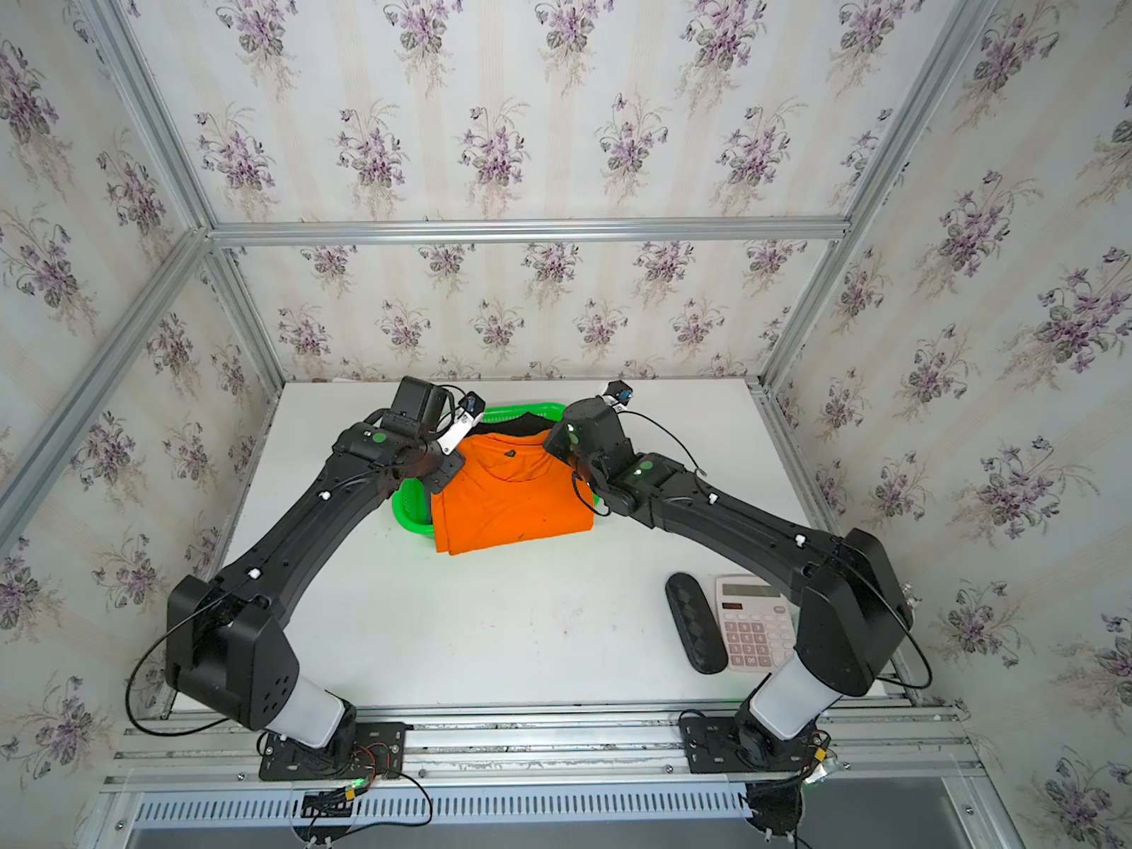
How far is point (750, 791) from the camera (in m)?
0.72
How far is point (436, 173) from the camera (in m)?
0.92
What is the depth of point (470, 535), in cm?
86.6
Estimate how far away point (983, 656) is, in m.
0.74
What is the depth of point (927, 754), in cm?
75.1
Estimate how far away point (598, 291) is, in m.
1.11
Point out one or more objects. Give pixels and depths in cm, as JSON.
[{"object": "aluminium mounting rail", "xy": [934, 741], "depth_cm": 76.8}]
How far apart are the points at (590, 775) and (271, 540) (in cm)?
57.7
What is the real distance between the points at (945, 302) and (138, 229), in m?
1.27
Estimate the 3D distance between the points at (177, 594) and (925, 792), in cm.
98.8
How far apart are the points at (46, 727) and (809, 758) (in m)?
1.01
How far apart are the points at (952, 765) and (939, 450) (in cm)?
46.8
